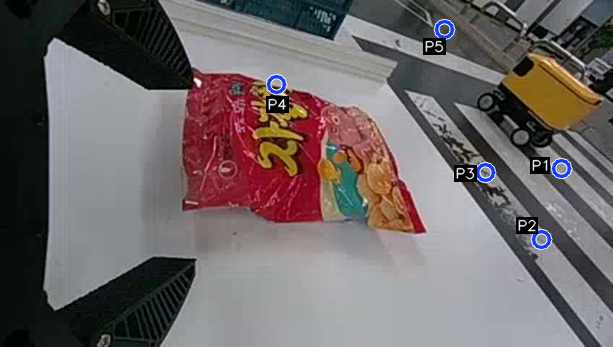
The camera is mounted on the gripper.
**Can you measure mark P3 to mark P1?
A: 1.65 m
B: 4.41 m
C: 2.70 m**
A

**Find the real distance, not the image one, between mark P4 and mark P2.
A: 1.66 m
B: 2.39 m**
B

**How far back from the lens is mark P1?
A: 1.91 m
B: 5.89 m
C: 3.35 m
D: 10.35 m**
C

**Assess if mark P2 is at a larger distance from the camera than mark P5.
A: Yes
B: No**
B

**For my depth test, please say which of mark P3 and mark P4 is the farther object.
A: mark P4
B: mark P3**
B

